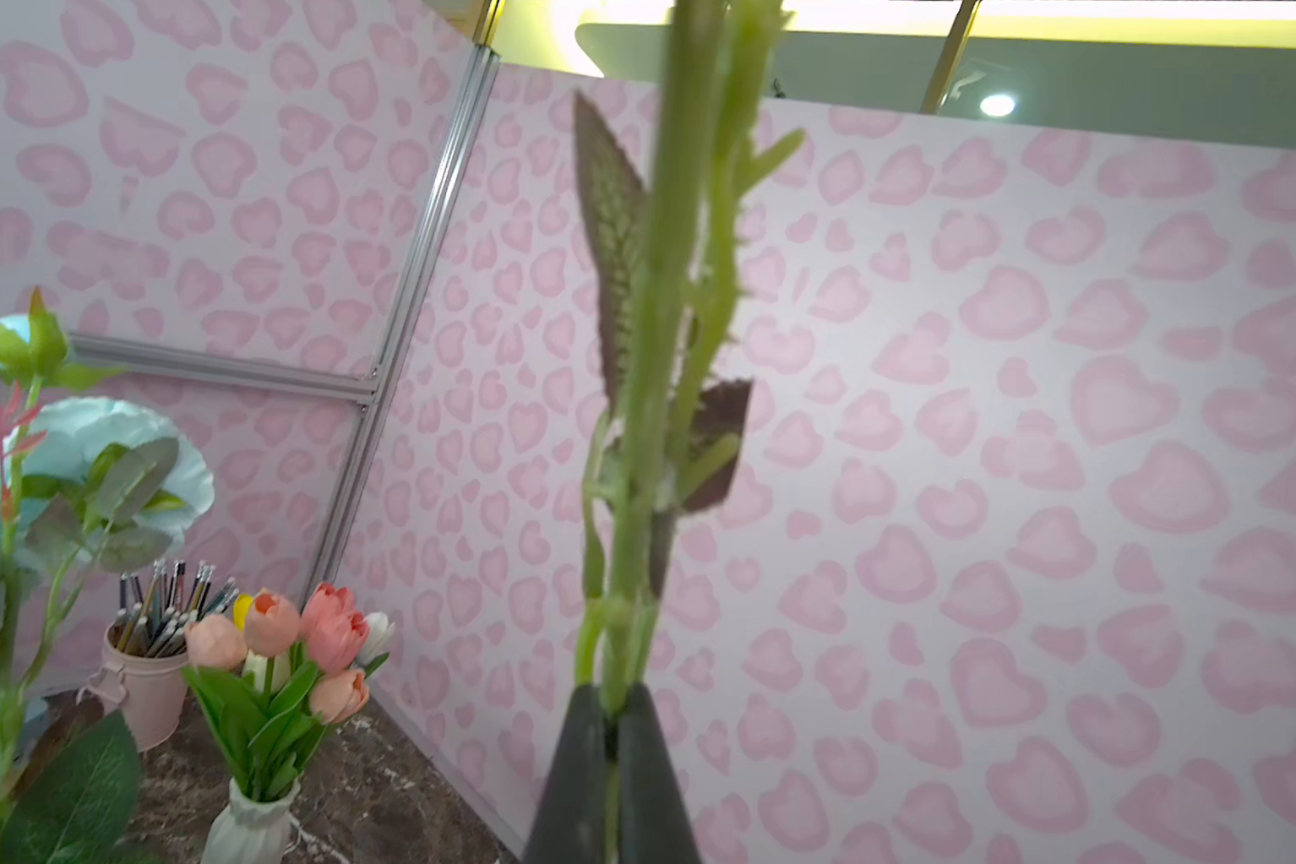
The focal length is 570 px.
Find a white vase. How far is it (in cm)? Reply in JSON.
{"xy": [247, 839], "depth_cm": 45.1}
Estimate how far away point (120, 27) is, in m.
0.590
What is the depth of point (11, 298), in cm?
59.3
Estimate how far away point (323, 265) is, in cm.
83.6
